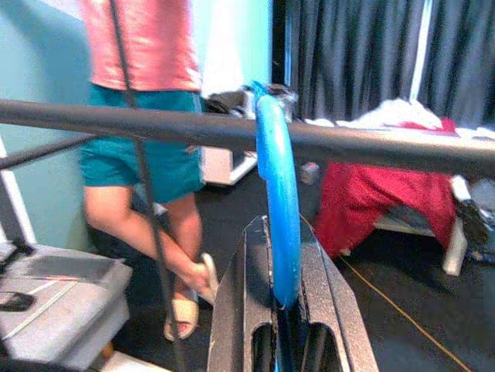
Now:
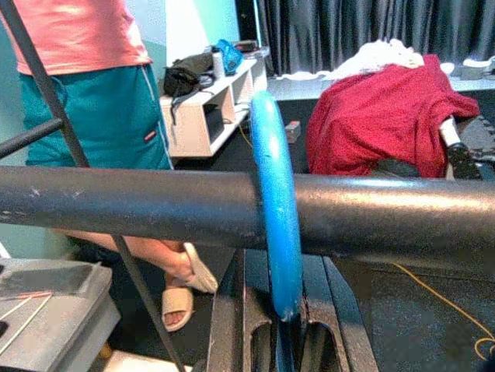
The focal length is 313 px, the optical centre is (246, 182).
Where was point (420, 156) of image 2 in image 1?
[431, 207]
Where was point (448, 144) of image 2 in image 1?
[459, 199]
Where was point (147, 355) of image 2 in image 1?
[148, 361]
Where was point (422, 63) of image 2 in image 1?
[439, 124]
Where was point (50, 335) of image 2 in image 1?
[71, 316]
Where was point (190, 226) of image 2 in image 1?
moved
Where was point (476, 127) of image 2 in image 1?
[485, 188]
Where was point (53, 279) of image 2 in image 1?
[79, 267]
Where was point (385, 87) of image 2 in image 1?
hidden
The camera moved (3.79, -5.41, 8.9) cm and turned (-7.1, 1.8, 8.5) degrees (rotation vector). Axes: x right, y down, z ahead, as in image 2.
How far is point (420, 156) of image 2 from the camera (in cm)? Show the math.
Same point in image 1: (431, 207)
Lens distortion: small
Without the rotation = (431, 207) rotated by (7.1, -1.8, -8.5) degrees = (417, 142)
Disparity in y = 142 - 156 = -14 px
Pixels from centre = 142 - 182 = -40 px
Depth = (focal length · move down - pixels from centre · move ahead) / disparity = (313 · (-5.41) - (-40) · 8.9) / (-14) = (-1693.33 - (-356)) / (-14) = -1337.33 / (-14) = 95.5 cm
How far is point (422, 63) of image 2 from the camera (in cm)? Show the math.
Same point in image 1: (439, 124)
Lens distortion: small
Without the rotation = (439, 124) rotated by (7.1, -1.8, -8.5) degrees = (419, 56)
Disparity in y = 56 - 63 = -7 px, too small to triangulate
Estimated depth ≈ 137.8 cm
